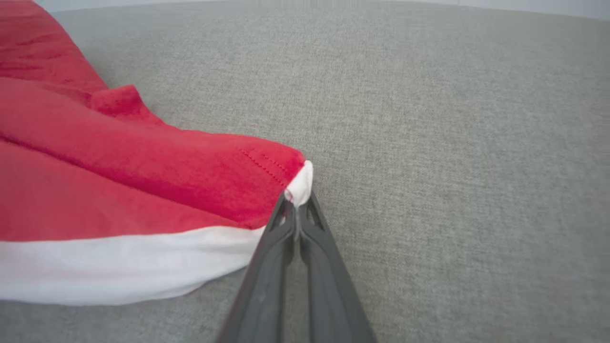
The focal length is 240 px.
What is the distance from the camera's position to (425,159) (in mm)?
118

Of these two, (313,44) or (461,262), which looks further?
(313,44)

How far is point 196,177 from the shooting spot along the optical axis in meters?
0.103

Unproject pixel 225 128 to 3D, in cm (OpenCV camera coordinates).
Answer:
(-4.8, -3.7, 13.9)

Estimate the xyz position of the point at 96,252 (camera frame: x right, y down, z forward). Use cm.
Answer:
(-8.2, 2.5, 8.9)

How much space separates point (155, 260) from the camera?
0.090 meters

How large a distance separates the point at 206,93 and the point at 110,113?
5.6cm

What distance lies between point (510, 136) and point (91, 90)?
0.784 feet

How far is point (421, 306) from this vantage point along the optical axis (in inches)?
3.51

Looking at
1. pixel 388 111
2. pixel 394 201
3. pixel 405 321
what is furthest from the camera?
pixel 388 111

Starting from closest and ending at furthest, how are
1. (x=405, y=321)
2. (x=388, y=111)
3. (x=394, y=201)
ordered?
1. (x=405, y=321)
2. (x=394, y=201)
3. (x=388, y=111)

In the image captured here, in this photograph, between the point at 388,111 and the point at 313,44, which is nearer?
the point at 388,111

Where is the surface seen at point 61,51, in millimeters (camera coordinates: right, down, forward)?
(-162, -91, 145)

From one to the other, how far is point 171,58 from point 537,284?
0.265 m

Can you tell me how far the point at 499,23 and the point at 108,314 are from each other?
0.332 metres

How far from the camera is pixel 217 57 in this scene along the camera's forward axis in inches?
7.08

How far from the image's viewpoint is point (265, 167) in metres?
0.103

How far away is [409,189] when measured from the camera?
111 millimetres

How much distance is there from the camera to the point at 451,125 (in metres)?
0.128

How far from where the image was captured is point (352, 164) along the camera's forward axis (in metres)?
0.120

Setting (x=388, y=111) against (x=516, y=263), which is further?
(x=388, y=111)

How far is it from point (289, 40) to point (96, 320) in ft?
0.703

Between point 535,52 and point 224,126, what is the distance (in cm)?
22.7
